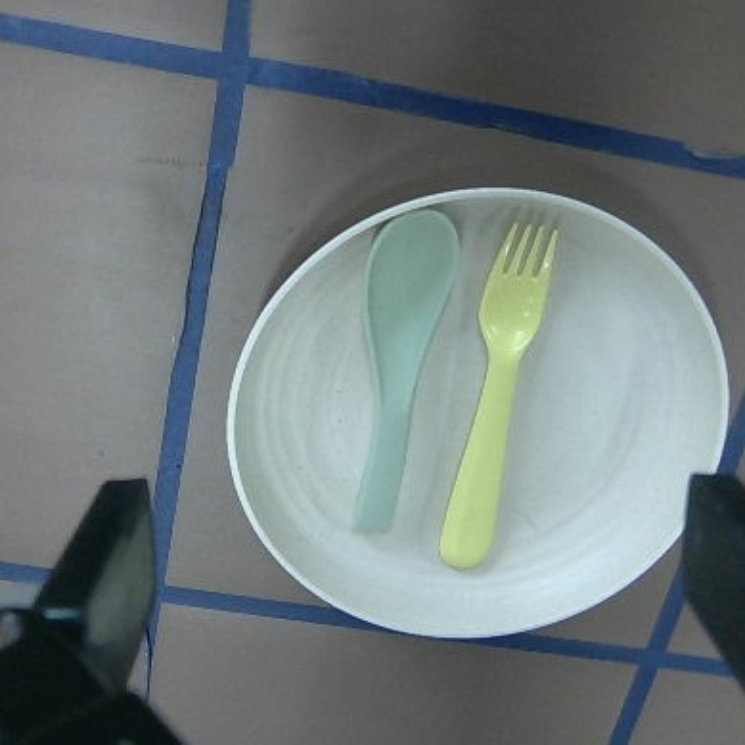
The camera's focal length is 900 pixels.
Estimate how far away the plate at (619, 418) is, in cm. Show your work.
True size ≈ 19.4 cm
Edges: (476, 190), (476, 636)
Apparent size = 636 - 190 = 446 px
Distance from the camera = focal length * true size / apparent size = 900 * 19.4 / 446 = 39.1 cm
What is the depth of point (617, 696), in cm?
43.8
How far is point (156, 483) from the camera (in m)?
0.385
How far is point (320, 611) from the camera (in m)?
0.414
